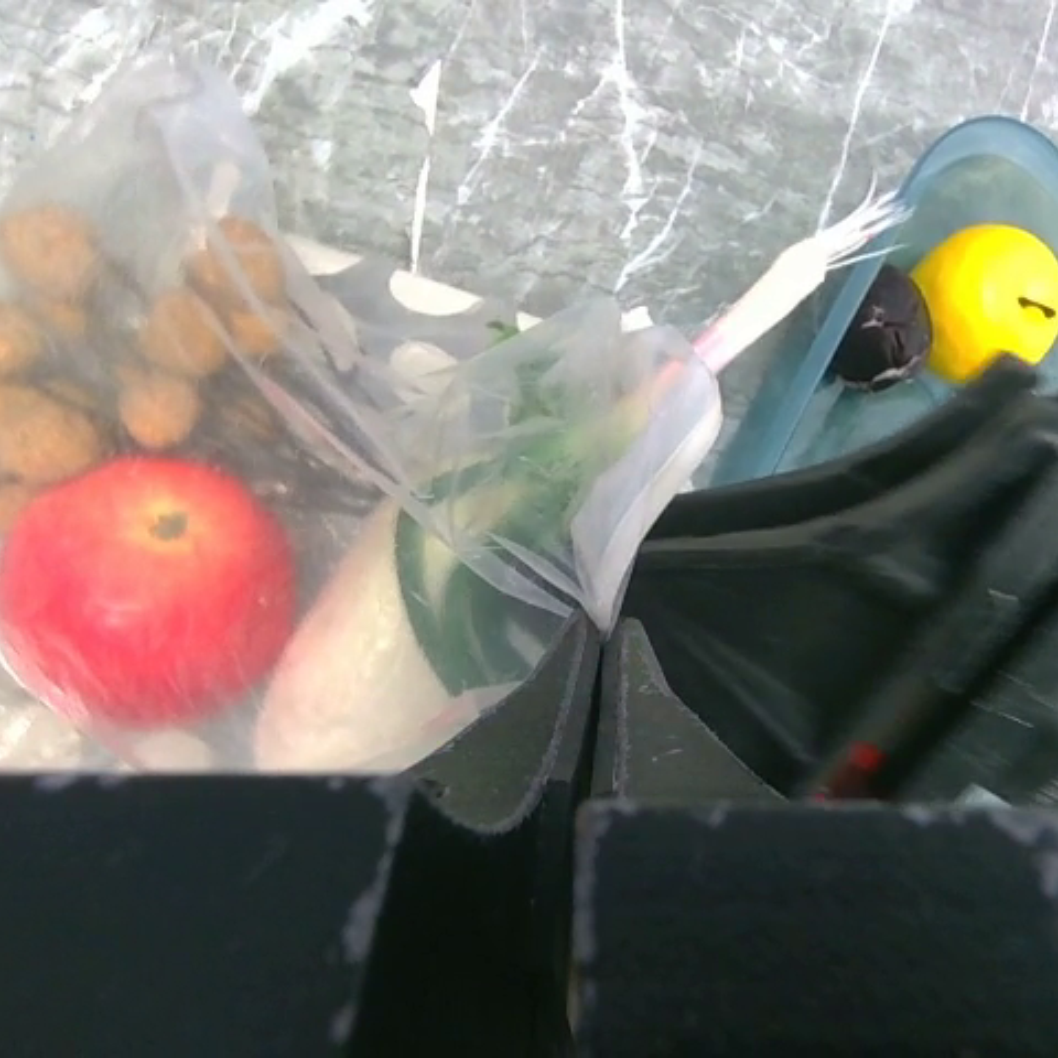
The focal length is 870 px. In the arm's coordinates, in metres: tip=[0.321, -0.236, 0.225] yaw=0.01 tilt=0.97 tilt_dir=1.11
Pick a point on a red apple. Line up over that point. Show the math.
Red apple: at (146, 574)
Where the gripper would land: (387, 571)
Offset right in the image ≈ -0.062 m
Offset up in the image ≈ 0.000 m
Image right, in the arm's axes = (cos(yaw), sin(yaw)) = (cos(0.01), sin(0.01)) = (1.000, 0.010)
Image up, in the arm's axes = (-sin(yaw), cos(yaw)) = (-0.010, 1.000)
Move = offset right × image right + offset up × image up = -0.062 × (1.000, 0.010) + 0.000 × (-0.010, 1.000) = (-0.062, -0.001) m
New position = tip + move = (0.321, -0.236) + (-0.062, -0.001) = (0.259, -0.237) m
Distance to move = √((-0.062)² + (-0.001)²) = 0.062 m
Lined up before moving (within 0.02 m)? 0.062 ≥ 0.02, so no
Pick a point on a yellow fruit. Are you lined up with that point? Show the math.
Yellow fruit: at (988, 281)
Where the gripper would land: (387, 571)
Offset right in the image ≈ 0.288 m
Offset up in the image ≈ 0.127 m
Image right, in the arm's axes = (cos(yaw), sin(yaw)) = (cos(0.01), sin(0.01)) = (1.000, 0.010)
Image up, in the arm's axes = (-sin(yaw), cos(yaw)) = (-0.010, 1.000)
Move = offset right × image right + offset up × image up = 0.288 × (1.000, 0.010) + 0.127 × (-0.010, 1.000) = (0.287, 0.130) m
New position = tip + move = (0.321, -0.236) + (0.287, 0.130) = (0.608, -0.106) m
Distance to move = √(0.287² + 0.130²) = 0.315 m
Lined up (within 0.02 m)? 0.315 ≥ 0.02, so no
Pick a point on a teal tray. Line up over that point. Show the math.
Teal tray: at (992, 170)
Where the gripper would land: (387, 571)
Offset right in the image ≈ 0.289 m
Offset up in the image ≈ 0.179 m
Image right, in the arm's axes = (cos(yaw), sin(yaw)) = (cos(0.01), sin(0.01)) = (1.000, 0.010)
Image up, in the arm's axes = (-sin(yaw), cos(yaw)) = (-0.010, 1.000)
Move = offset right × image right + offset up × image up = 0.289 × (1.000, 0.010) + 0.179 × (-0.010, 1.000) = (0.287, 0.182) m
New position = tip + move = (0.321, -0.236) + (0.287, 0.182) = (0.608, -0.054) m
Distance to move = √(0.287² + 0.182²) = 0.340 m
Lined up before moving (within 0.02 m)? 0.340 ≥ 0.02, so no
